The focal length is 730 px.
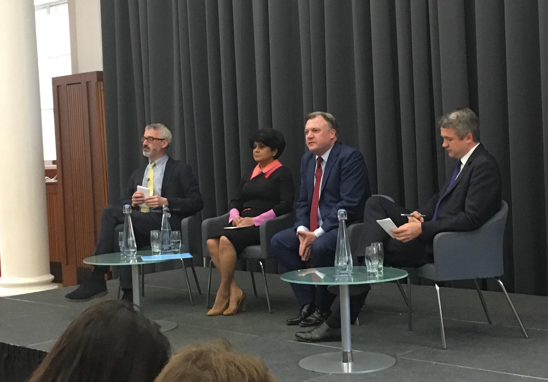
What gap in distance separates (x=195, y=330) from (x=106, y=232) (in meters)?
1.18

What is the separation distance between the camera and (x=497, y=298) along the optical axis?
450 centimetres

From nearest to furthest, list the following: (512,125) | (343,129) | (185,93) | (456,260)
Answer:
(456,260) → (512,125) → (343,129) → (185,93)

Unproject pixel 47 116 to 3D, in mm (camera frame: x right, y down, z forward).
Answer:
(-2758, -906, 8898)

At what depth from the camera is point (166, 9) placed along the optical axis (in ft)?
22.0

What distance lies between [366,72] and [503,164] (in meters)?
1.20

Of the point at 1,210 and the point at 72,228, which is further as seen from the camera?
the point at 72,228

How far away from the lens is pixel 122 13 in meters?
6.99

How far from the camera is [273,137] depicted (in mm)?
4770

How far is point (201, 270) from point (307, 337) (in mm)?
2780

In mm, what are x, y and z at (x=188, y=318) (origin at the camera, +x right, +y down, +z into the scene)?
(-524, 787, 4504)

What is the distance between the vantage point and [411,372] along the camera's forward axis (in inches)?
123

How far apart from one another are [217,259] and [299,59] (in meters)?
1.94

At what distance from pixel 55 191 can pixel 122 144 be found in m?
1.09

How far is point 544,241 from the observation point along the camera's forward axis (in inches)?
178

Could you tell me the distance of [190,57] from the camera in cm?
642

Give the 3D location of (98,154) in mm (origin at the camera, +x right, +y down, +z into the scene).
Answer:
(-1711, -352, 7148)

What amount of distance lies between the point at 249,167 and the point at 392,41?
161cm

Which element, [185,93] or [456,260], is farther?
[185,93]

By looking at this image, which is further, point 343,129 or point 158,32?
point 158,32

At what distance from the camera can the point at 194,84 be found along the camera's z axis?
638 cm

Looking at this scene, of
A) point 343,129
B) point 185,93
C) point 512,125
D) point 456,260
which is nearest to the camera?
point 456,260

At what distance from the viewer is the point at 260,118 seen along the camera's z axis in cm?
586
